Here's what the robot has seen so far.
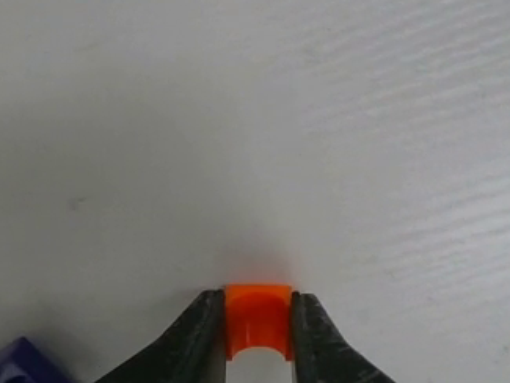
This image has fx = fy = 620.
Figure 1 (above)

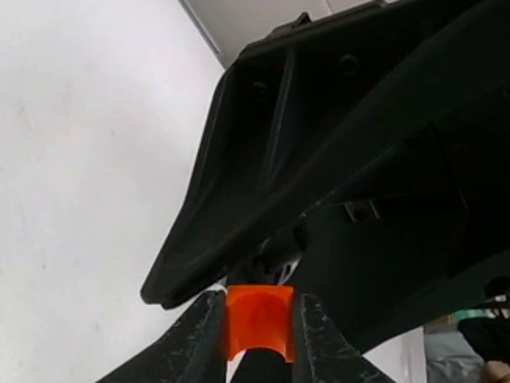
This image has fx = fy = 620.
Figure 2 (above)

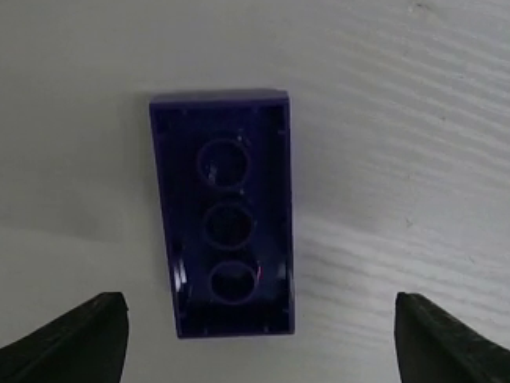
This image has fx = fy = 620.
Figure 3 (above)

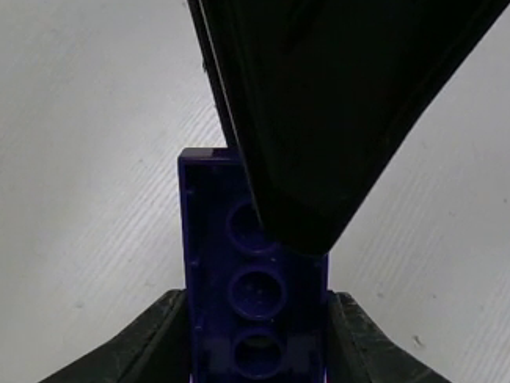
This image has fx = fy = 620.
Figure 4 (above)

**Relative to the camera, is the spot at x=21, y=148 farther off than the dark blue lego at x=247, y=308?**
Yes.

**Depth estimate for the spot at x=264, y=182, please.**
10.0 centimetres.

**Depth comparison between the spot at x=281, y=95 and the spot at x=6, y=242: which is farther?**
The spot at x=6, y=242.

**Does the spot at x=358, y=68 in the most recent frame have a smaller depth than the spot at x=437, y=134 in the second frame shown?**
Yes.

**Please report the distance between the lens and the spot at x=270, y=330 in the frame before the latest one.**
16.3 centimetres.

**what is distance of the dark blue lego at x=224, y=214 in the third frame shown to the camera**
15.0 centimetres.

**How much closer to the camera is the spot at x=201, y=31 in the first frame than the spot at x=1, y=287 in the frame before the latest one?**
3.9 centimetres.

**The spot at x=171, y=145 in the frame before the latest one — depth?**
14.4 centimetres.

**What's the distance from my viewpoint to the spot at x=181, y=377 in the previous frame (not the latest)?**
18.3 centimetres.

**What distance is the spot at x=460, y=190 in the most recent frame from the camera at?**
38.9 centimetres.

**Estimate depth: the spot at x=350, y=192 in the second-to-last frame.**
16.0 centimetres.

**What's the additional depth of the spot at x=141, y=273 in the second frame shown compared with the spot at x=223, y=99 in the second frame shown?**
35.1 centimetres.

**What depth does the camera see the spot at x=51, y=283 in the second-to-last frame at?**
17.1 centimetres.

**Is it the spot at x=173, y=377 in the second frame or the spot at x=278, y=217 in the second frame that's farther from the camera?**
The spot at x=278, y=217 in the second frame.

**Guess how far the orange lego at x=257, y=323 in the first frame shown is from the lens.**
14.3 centimetres.

